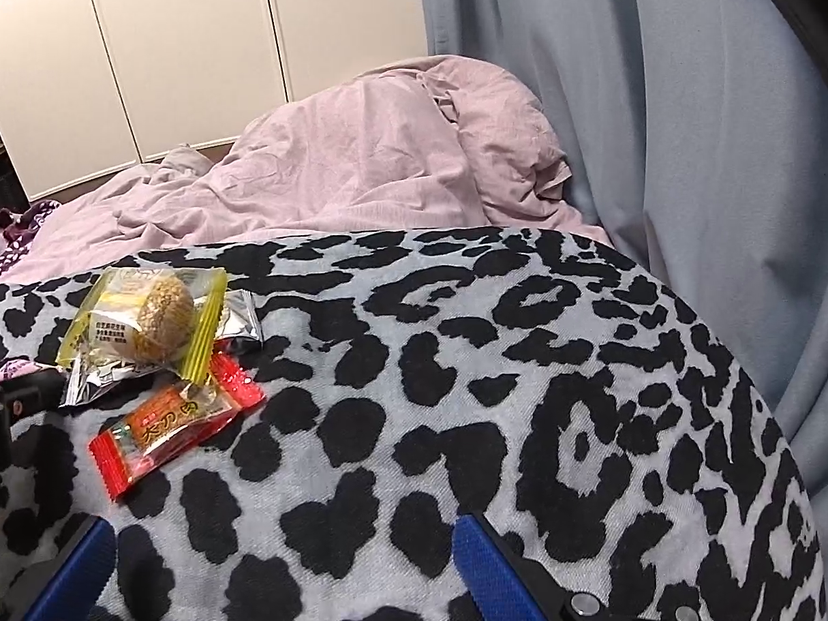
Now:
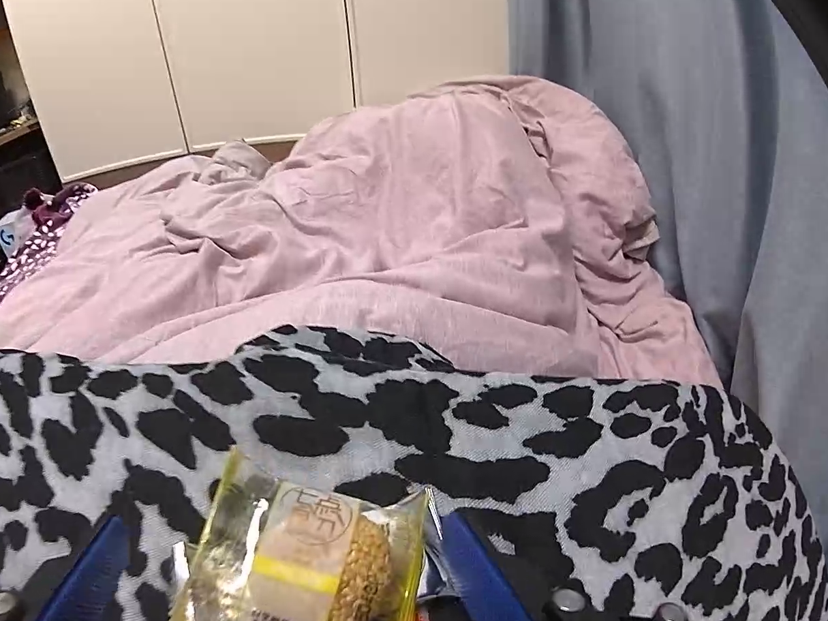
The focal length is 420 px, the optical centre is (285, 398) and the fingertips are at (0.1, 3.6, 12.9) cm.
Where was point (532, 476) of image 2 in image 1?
[336, 280]
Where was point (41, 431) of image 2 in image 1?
[3, 317]
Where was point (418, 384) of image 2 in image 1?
[256, 245]
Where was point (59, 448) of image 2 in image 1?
[14, 323]
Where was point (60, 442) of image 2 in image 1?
[15, 319]
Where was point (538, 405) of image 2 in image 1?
[350, 244]
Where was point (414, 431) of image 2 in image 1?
[245, 267]
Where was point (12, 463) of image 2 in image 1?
out of view
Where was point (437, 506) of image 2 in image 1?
[252, 301]
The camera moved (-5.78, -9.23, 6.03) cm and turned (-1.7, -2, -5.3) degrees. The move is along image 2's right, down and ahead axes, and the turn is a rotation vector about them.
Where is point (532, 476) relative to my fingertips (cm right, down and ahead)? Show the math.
Match in image 1: (336, 280)
Lens distortion: too large to triangulate
Depth by eye: about 14.1 cm
Right of the camera: about 9.6 cm
Down from the camera: about 3.0 cm
From the fingertips = (right, down, depth) - fingertips = (9.6, 3.0, 14.1) - (0.1, 3.6, 12.9) = (9.5, -0.6, 1.2) cm
Between the fingers? no
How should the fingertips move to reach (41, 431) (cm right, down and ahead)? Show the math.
Match in image 1: (3, 317)
Lens distortion: too large to triangulate
Depth by eye: about 17.3 cm
Right of the camera: about -11.4 cm
Down from the camera: about 1.6 cm
From the fingertips = (right, down, depth) - fingertips = (-11.4, 1.6, 17.3) - (0.1, 3.6, 12.9) = (-11.5, -2.0, 4.4) cm
Between the fingers? no
